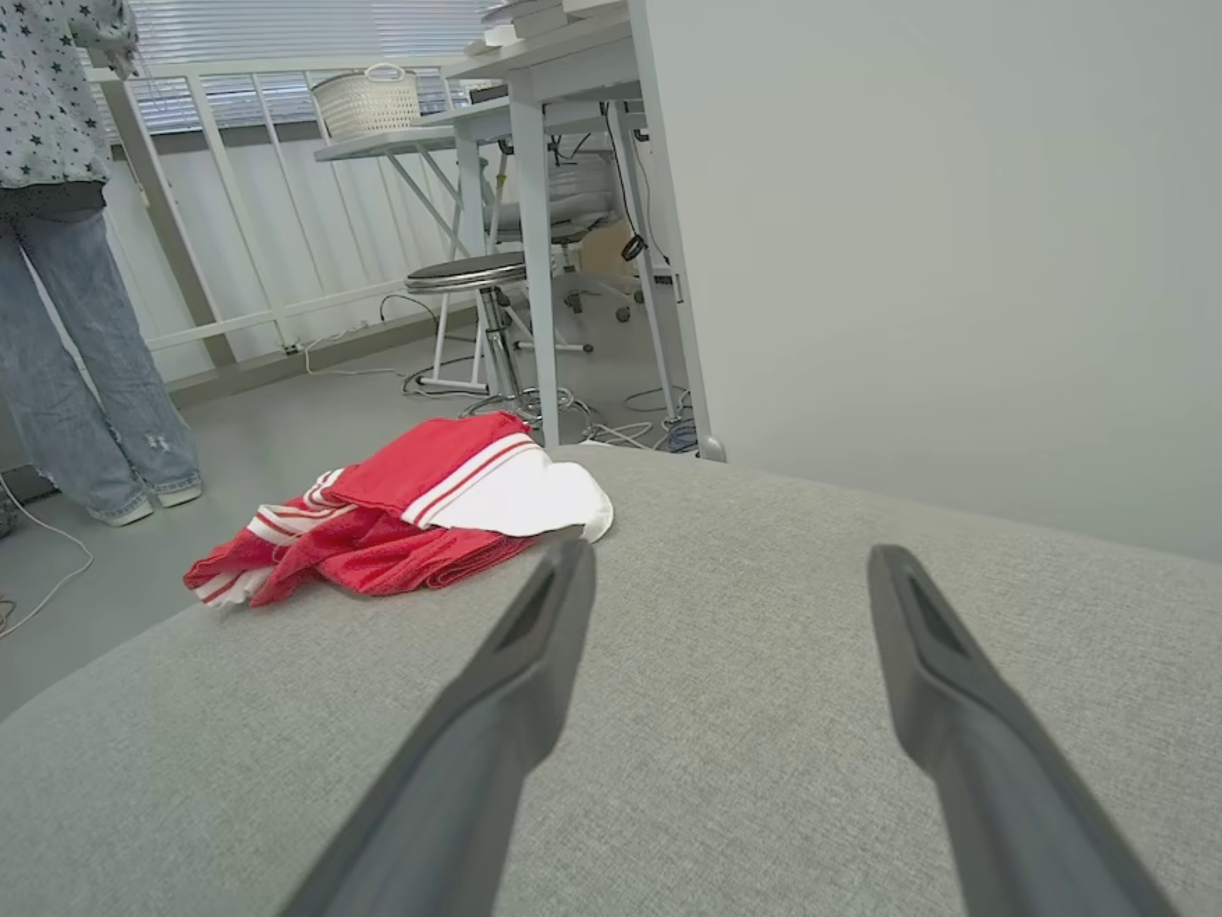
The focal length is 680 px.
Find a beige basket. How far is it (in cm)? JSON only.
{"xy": [365, 99], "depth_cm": 183.1}
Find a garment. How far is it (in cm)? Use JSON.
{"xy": [112, 447], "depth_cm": 159.1}
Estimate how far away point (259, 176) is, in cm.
262.8
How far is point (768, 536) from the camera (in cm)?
42.1
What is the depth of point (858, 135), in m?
0.597
